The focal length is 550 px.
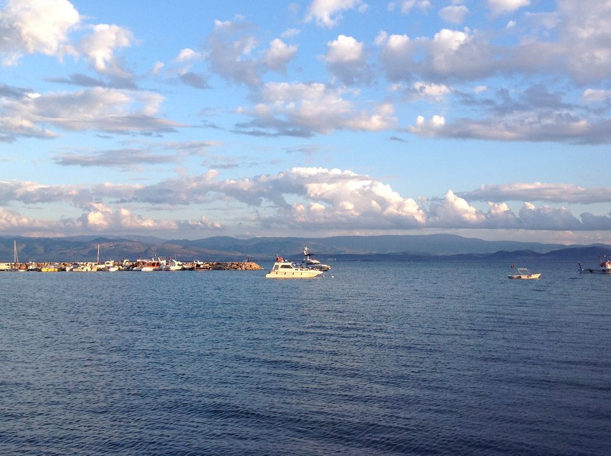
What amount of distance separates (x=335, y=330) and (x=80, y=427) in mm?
38893

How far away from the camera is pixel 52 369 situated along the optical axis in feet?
162

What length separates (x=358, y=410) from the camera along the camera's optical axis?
117 feet

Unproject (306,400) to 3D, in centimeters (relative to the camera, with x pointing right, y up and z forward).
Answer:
(13, -1163, 3820)

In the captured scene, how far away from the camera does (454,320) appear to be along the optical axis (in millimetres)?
76997

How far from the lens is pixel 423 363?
48177mm

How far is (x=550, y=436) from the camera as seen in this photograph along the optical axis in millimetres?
29690

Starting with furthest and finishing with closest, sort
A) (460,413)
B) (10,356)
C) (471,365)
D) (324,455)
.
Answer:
(10,356) → (471,365) → (460,413) → (324,455)

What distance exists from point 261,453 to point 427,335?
37588 mm

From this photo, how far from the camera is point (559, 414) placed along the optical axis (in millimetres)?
33069

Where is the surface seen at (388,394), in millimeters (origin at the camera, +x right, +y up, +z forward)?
(5783, -11578, 38859)

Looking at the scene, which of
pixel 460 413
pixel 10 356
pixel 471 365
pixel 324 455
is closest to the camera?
pixel 324 455

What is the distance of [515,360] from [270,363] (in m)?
21.6

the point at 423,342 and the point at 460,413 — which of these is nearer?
the point at 460,413

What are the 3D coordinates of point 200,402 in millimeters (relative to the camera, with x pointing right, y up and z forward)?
(-6969, -11710, 38598)

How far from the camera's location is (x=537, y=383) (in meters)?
40.6

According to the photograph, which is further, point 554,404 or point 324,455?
point 554,404

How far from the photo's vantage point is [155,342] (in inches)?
2500

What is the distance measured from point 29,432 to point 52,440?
2244 millimetres

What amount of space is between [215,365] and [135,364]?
7.36 metres

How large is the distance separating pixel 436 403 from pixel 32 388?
2937 cm

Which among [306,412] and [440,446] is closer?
[440,446]

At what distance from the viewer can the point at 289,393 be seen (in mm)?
39955
